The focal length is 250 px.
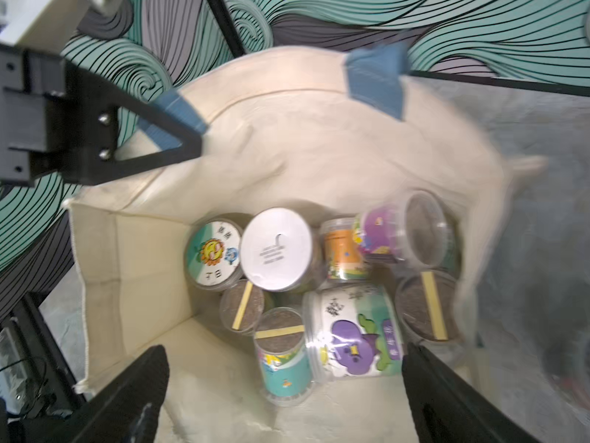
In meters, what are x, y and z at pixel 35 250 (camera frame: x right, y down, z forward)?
(-0.548, 0.057, 0.499)

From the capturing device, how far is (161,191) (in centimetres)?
21.0

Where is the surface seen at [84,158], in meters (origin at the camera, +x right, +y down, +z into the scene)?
(-0.137, -0.039, 0.155)

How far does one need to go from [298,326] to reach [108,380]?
15.3cm

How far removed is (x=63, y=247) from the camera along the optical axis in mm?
536

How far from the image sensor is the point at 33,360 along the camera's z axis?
1.354ft

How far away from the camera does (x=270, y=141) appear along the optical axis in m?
0.218

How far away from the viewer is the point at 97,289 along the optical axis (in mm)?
187

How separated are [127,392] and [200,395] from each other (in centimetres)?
17.2

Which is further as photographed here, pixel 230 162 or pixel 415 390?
pixel 230 162

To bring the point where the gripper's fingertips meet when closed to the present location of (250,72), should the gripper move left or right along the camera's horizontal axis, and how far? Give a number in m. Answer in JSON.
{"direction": "left", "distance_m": 0.027}

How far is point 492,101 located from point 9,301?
0.965 metres

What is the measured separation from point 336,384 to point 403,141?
0.204 metres

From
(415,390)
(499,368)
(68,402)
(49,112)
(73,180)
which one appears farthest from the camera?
(68,402)

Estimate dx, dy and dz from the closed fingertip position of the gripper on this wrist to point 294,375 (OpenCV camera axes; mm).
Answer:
(3, 81, 132)

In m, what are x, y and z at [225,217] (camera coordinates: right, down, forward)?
(-0.085, -0.005, 0.300)

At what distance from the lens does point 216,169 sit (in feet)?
0.744

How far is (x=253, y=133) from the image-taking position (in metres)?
0.208

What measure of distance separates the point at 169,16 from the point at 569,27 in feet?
2.344

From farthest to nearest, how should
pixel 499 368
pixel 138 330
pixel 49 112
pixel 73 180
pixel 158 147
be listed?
pixel 499 368 → pixel 138 330 → pixel 158 147 → pixel 73 180 → pixel 49 112

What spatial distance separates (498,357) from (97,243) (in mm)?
391

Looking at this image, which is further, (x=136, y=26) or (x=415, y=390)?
(x=136, y=26)

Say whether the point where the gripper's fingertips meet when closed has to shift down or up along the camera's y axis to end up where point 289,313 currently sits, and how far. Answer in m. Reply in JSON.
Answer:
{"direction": "down", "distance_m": 0.034}

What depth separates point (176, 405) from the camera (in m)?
0.197

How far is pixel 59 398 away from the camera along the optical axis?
36.3 cm

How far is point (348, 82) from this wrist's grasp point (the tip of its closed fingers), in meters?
0.152

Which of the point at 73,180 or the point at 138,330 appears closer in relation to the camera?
the point at 73,180
